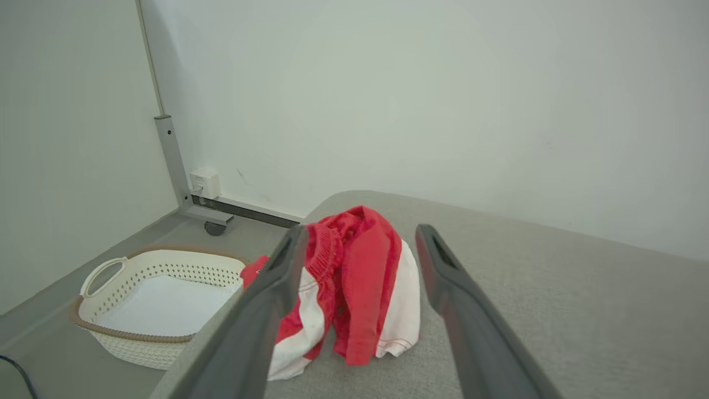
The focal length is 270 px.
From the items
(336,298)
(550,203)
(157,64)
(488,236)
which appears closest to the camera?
(336,298)

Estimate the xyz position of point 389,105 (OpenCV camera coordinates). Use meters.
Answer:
(0.087, -0.212, 0.651)

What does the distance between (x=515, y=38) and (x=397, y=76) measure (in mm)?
243

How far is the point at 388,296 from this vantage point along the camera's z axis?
0.773 ft

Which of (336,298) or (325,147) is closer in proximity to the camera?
(336,298)

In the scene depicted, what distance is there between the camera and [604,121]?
0.53 m

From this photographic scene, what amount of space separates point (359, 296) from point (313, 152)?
616mm

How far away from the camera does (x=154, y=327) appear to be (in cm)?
50.5

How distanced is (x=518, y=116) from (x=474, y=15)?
227mm

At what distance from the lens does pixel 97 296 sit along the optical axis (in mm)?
500

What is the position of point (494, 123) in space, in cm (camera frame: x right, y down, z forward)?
(31.3, -15.7, 59.8)

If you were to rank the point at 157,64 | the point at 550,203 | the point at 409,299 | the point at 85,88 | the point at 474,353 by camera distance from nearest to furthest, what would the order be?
1. the point at 474,353
2. the point at 409,299
3. the point at 85,88
4. the point at 550,203
5. the point at 157,64

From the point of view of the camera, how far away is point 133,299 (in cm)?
55.6

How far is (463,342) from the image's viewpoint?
2.43 inches

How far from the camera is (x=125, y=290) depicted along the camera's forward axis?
0.55 meters

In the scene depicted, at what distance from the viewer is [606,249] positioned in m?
0.36

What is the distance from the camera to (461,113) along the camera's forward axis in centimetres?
61.0

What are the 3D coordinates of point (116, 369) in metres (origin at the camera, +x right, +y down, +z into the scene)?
(-0.407, 0.301, 0.443)

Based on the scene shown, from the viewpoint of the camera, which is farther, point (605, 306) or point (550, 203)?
point (550, 203)

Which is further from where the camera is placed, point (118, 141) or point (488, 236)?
point (118, 141)

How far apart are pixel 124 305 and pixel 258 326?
683mm

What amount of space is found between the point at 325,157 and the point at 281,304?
700 millimetres

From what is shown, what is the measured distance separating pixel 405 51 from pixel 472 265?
48.4 cm
